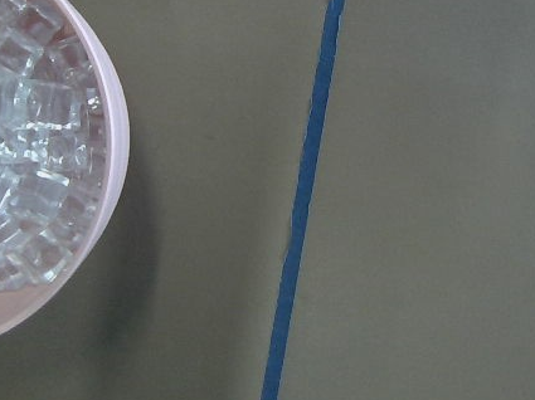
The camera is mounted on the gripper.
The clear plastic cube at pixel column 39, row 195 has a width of 23 mm.
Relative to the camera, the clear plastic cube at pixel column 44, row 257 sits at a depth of 306 mm.
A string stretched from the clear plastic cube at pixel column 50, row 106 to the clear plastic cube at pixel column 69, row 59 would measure 27 mm.
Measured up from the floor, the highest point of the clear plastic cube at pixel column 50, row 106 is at 55 mm.
